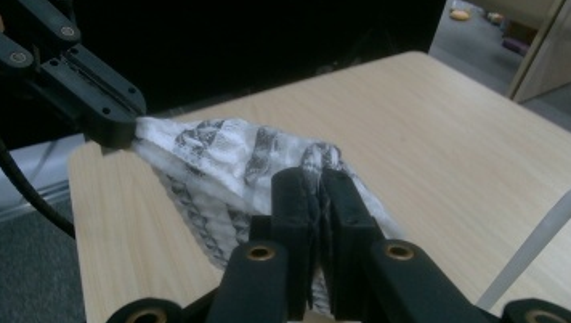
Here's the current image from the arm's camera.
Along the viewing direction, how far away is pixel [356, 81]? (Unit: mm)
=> about 559 millimetres
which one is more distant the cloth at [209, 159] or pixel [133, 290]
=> pixel [133, 290]
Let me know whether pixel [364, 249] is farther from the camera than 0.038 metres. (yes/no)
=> yes
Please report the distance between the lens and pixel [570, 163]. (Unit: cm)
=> about 42.6 centimetres
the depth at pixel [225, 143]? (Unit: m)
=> about 0.130 metres
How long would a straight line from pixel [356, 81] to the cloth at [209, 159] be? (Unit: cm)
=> about 47.2 centimetres
